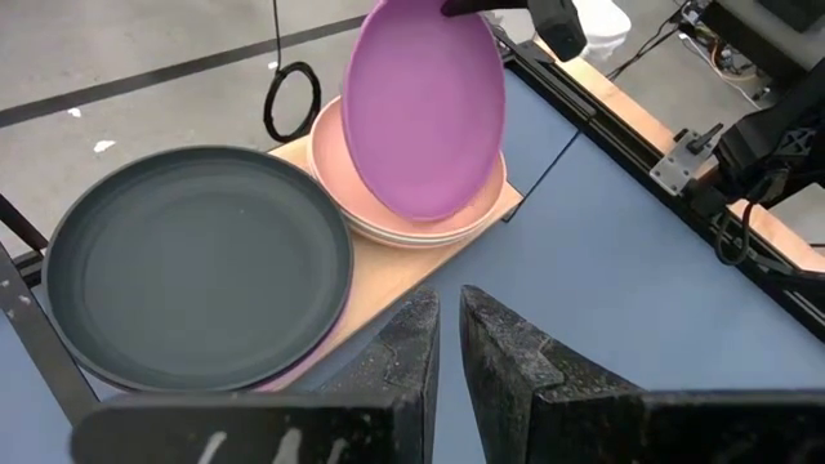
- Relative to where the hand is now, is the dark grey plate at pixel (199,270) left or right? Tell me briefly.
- To reach the dark grey plate at pixel (199,270), the hand has to go left.
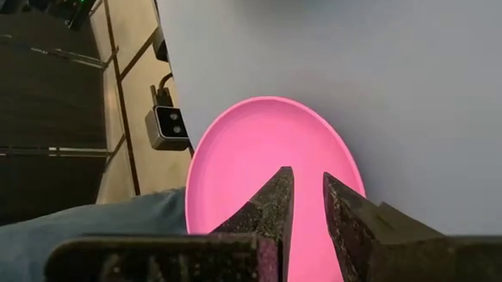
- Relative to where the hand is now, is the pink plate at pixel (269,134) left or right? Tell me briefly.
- To reach the pink plate at pixel (269,134), the hand has to go left.
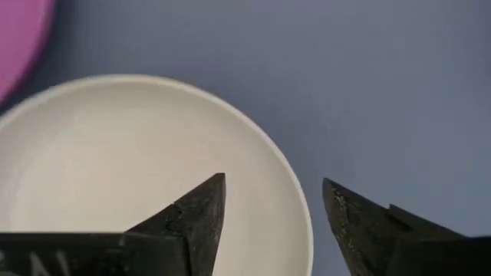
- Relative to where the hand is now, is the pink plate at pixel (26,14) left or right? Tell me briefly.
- To reach the pink plate at pixel (26,14), the hand has to go left.
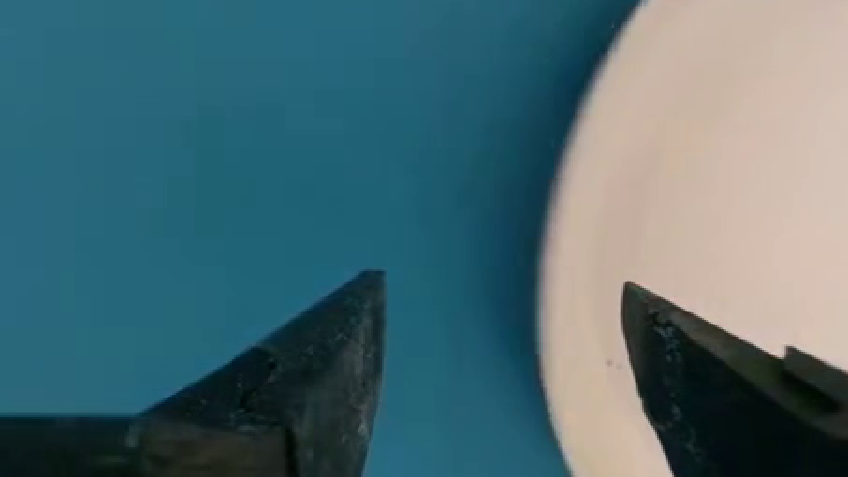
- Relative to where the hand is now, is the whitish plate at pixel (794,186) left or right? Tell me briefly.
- To reach the whitish plate at pixel (794,186), the hand has to go right.
